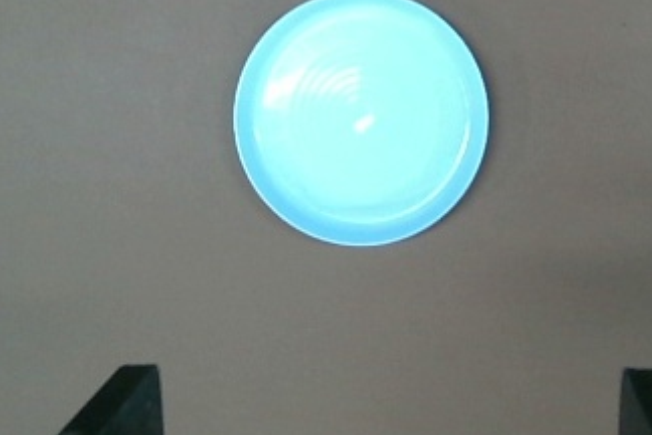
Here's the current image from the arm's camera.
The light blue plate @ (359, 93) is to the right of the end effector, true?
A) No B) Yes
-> A
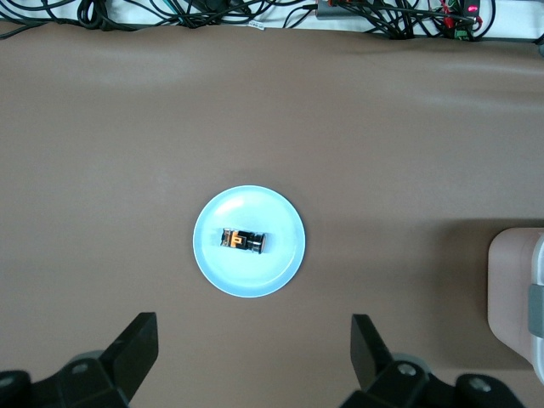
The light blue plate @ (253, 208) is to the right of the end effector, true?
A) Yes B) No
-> B
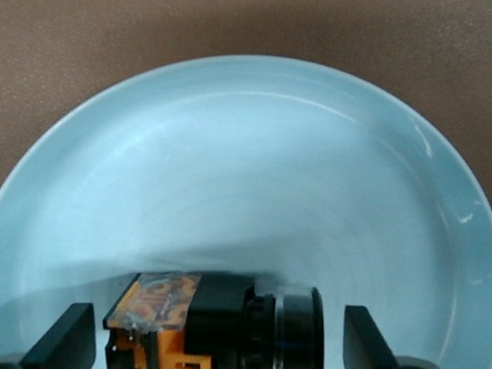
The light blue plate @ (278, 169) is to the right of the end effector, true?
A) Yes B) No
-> A
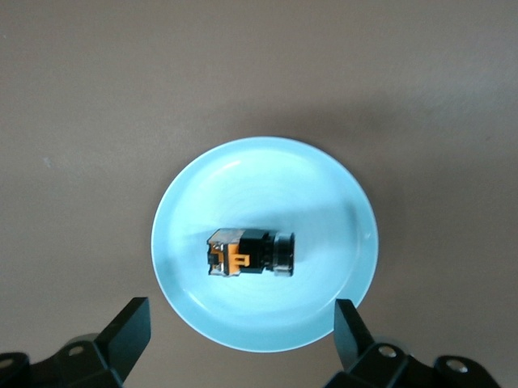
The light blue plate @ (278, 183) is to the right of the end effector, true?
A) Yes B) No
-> A
